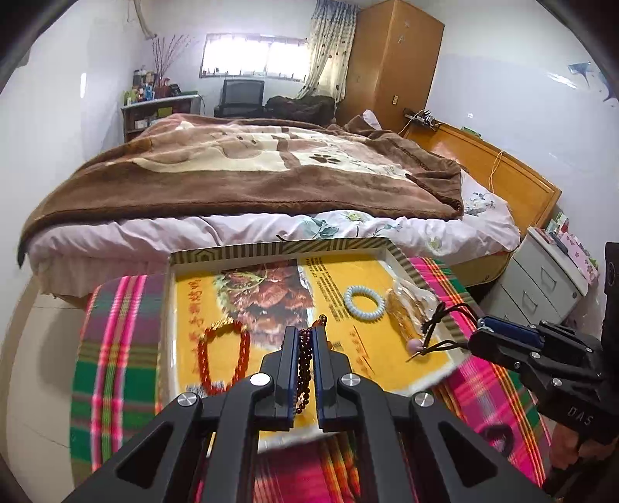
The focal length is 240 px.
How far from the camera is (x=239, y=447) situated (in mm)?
49

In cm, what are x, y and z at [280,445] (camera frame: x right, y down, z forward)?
(-1.9, 12.7, 13.8)

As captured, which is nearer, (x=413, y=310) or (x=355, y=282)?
(x=413, y=310)

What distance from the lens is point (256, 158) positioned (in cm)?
78.1

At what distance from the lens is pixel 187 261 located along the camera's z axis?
0.275 metres

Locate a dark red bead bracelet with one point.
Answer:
(304,371)

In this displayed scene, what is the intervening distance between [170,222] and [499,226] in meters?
1.217

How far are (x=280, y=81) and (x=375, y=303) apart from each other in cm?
262.4

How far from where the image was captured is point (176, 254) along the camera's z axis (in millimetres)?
265

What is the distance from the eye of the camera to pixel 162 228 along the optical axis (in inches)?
16.37

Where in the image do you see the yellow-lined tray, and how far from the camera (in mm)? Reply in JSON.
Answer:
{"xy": [270, 247], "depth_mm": 311}

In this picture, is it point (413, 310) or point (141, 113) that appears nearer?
point (413, 310)

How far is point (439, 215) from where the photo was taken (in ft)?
2.464

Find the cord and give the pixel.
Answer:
[437, 321]

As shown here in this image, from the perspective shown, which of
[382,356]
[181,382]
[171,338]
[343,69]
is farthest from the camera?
[343,69]

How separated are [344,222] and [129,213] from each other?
495 mm

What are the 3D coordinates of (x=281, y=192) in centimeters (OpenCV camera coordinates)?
(-6.6, -20.8, 60.8)

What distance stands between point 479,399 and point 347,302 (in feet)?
0.737

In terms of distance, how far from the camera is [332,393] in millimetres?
74

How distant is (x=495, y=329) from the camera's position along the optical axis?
130 millimetres
